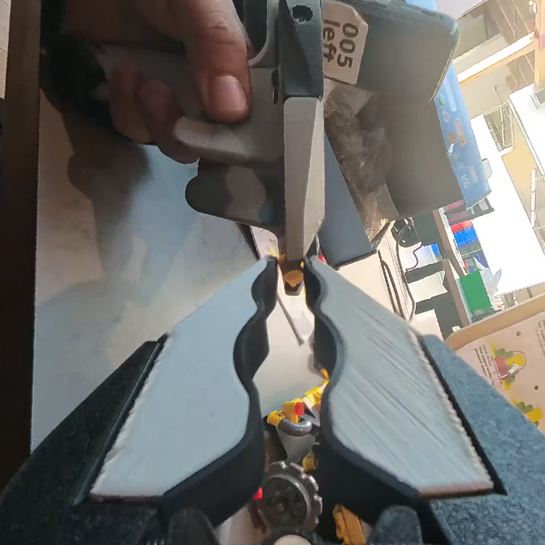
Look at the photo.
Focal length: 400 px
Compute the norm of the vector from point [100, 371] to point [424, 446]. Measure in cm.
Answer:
14.4 cm
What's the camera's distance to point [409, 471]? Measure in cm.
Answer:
6.3 cm
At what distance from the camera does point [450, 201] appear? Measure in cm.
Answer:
40.6 cm
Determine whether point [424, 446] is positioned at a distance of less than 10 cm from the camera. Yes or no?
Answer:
yes
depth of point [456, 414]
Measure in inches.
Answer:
2.9 in
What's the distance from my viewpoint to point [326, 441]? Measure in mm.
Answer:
70 mm
